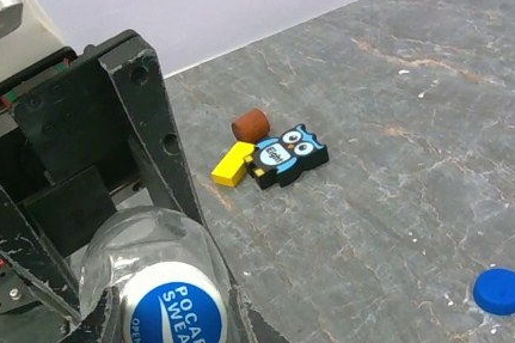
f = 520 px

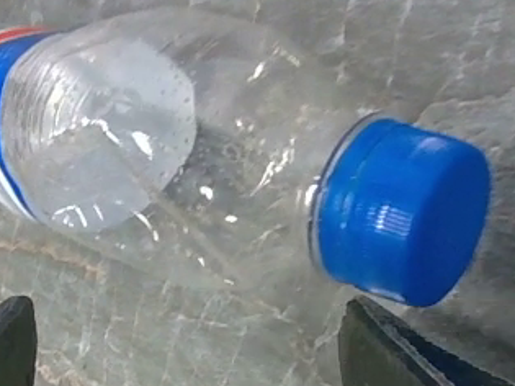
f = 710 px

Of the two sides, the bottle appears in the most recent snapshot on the left.
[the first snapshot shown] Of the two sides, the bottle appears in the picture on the left.
